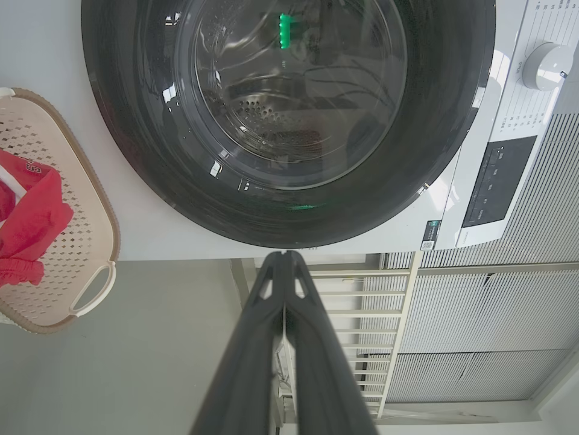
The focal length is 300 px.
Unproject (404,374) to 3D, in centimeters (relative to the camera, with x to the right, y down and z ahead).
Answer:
(98.9, 133.5, 241.3)

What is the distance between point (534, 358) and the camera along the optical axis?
216.6 cm

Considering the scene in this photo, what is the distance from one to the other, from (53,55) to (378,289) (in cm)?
194.8

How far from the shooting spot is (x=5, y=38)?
1.212 feet

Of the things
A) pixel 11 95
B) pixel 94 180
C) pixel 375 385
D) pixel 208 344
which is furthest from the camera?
pixel 375 385

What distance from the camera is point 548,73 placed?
390 millimetres

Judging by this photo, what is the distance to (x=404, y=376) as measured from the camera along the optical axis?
7.981 feet

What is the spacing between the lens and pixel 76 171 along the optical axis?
46.0 cm

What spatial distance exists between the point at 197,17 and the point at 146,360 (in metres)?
0.841

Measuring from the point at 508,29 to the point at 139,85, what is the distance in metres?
0.463

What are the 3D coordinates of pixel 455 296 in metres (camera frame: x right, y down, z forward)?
(1.113, 0.534, 1.933)

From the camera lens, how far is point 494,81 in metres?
0.386

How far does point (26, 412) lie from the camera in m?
0.446

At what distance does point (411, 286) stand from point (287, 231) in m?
1.598

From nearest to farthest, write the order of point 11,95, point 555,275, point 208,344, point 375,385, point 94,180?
point 11,95, point 94,180, point 208,344, point 555,275, point 375,385

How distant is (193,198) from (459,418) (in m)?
3.103

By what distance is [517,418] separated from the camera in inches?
90.44

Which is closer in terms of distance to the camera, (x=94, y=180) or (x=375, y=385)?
(x=94, y=180)

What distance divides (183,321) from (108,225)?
0.659 metres

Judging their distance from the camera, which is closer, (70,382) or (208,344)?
(70,382)

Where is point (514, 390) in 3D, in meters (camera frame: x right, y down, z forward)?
(1.949, 1.490, 2.393)

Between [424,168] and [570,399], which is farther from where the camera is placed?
[570,399]

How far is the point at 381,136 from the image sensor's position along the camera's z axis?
420 millimetres
